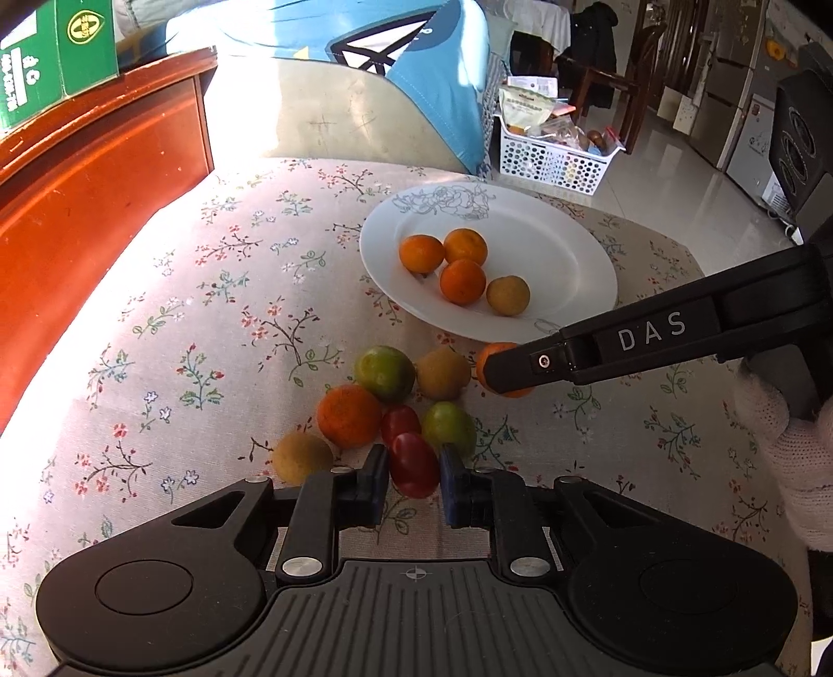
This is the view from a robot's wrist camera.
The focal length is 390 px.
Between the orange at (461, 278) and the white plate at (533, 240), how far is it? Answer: 12 cm
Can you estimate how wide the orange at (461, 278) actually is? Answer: 3 cm
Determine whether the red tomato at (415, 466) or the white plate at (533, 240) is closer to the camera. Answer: the red tomato
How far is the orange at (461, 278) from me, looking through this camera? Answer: 24 cm
